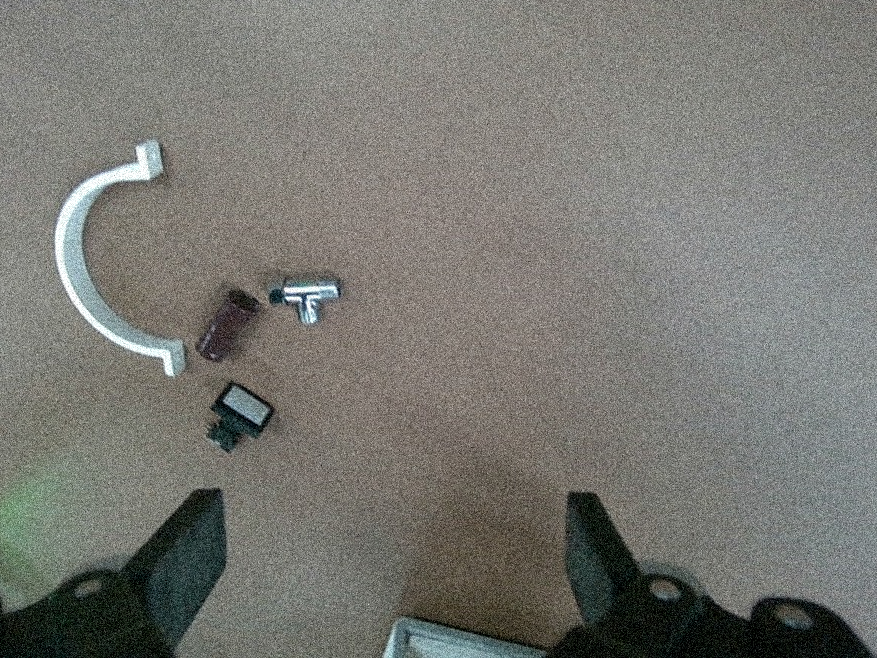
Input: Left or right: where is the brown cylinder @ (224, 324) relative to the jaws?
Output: Left
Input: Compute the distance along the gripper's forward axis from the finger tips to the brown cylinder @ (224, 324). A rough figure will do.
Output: 13 in
